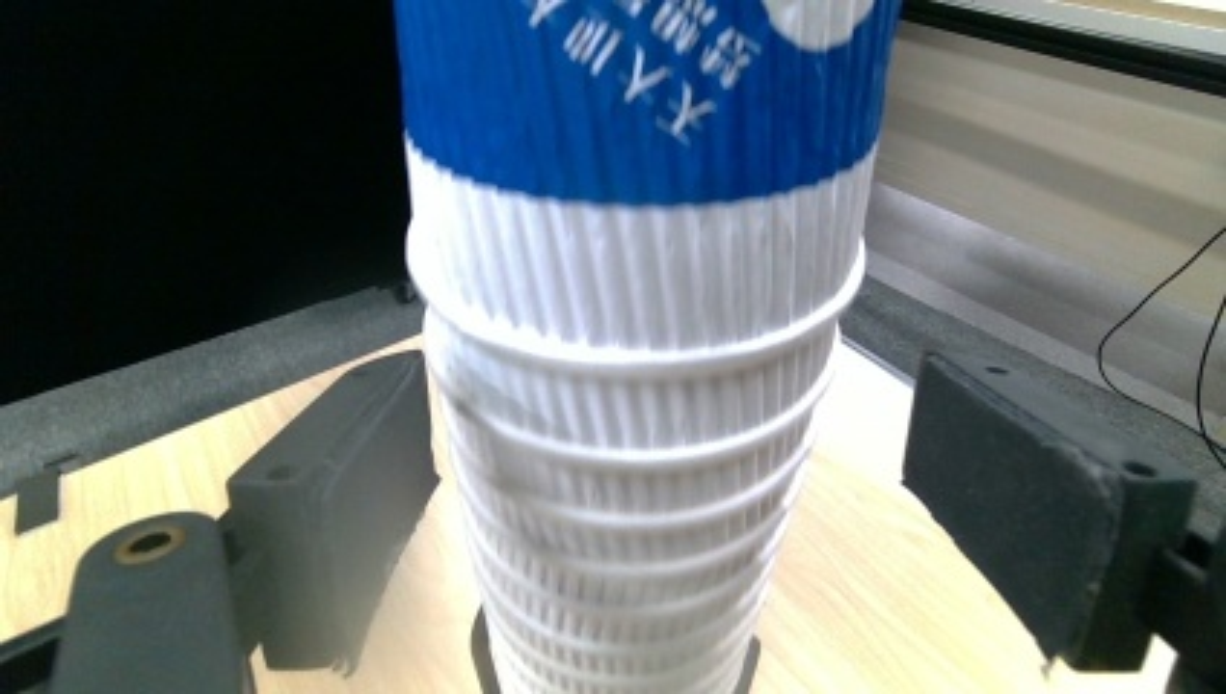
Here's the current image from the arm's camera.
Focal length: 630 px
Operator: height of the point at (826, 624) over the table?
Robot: It's 0.0 inches up.
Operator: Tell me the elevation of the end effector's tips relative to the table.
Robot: I'd estimate 9.9 inches.
